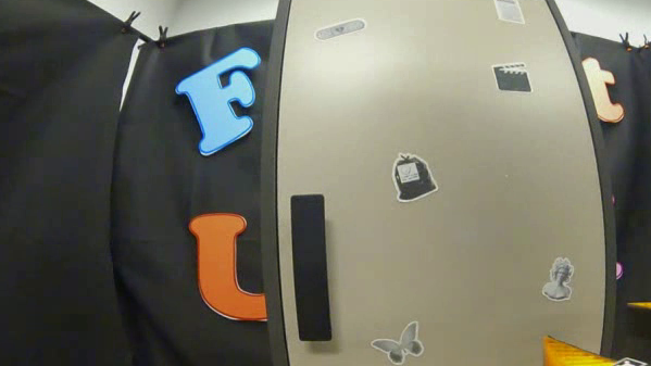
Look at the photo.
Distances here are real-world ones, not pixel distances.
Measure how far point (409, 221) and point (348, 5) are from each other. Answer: 0.312 m
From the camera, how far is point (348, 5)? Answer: 0.390 m
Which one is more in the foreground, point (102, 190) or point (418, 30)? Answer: point (418, 30)
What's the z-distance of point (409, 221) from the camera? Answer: 0.320 m
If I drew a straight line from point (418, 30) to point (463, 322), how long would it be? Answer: 0.374 m
